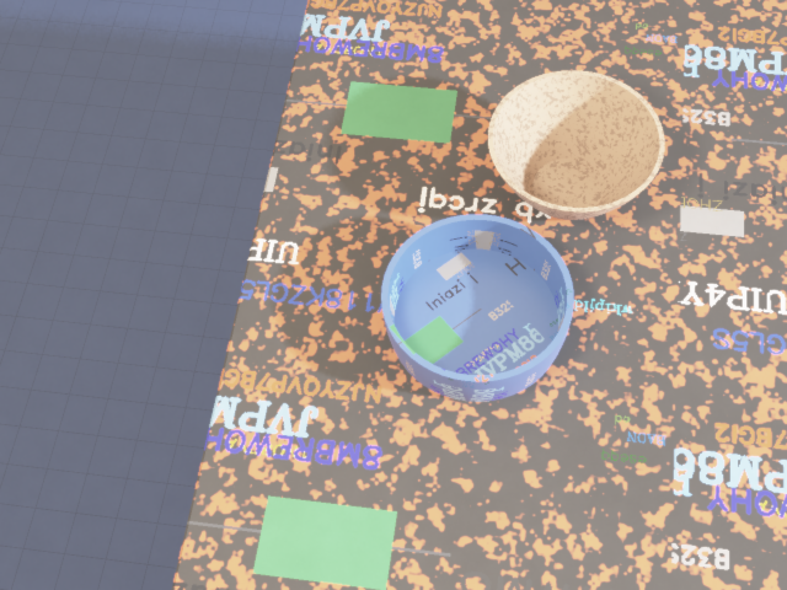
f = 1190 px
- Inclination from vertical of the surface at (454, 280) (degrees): 90 degrees
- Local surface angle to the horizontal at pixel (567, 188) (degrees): 0 degrees
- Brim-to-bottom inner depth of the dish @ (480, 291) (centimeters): 4 cm
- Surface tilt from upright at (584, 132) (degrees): 31 degrees
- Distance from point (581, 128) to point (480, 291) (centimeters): 16 cm
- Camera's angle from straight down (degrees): 30 degrees
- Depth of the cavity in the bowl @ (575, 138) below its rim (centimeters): 6 cm
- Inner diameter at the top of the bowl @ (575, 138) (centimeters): 13 cm
